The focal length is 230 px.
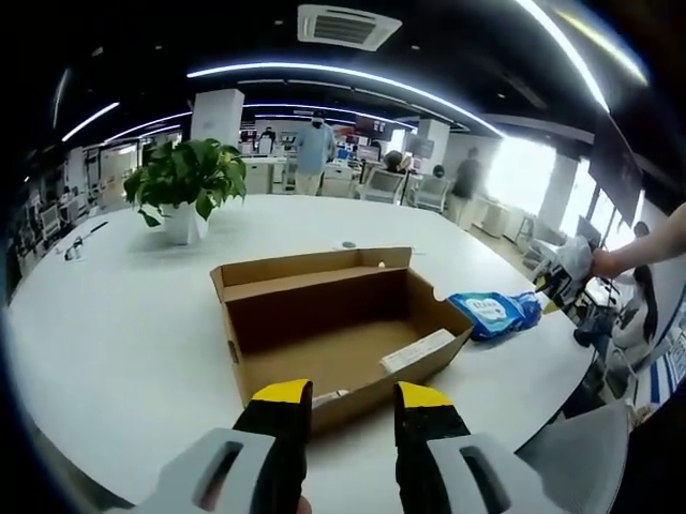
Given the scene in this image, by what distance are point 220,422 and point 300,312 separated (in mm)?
186

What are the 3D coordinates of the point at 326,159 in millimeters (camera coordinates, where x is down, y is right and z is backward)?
(-1451, -326, -2466)

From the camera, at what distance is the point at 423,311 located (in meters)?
0.354

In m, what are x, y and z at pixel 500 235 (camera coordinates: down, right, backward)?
(-0.833, 2.832, -3.643)

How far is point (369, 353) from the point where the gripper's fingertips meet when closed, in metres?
0.205

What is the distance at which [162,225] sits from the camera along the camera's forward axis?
1.915 feet

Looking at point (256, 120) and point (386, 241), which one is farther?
point (256, 120)

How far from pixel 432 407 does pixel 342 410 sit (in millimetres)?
153

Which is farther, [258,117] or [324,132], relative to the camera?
[258,117]

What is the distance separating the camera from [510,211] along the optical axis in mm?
3516

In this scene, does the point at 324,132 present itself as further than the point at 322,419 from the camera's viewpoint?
Yes

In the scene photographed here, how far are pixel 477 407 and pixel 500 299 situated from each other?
291 millimetres

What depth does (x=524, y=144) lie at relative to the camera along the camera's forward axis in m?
2.919

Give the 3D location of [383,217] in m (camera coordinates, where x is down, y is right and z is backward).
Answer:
(-0.253, 0.126, -0.920)

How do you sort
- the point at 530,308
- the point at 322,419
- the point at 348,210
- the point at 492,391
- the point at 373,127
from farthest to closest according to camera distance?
the point at 373,127 → the point at 348,210 → the point at 530,308 → the point at 492,391 → the point at 322,419

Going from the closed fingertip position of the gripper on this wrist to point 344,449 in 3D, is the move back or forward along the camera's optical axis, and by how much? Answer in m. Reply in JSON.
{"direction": "forward", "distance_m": 0.072}

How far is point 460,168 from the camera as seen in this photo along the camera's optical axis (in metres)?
2.661

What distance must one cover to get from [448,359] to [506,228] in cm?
458.4

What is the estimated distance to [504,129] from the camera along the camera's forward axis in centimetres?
319.5

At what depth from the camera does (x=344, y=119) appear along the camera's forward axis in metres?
4.831

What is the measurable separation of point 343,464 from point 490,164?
5.420 meters

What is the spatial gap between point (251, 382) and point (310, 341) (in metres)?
0.109

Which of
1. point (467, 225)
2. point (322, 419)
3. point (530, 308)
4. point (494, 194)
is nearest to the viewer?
point (322, 419)

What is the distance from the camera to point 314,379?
0.266 metres

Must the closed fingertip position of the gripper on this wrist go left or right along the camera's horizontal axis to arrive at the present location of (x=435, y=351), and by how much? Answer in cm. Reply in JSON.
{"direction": "right", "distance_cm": 9.9}

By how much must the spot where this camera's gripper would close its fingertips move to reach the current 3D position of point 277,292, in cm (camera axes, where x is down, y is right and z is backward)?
(-3.2, -9.1, -14.4)

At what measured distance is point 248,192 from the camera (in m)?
2.703
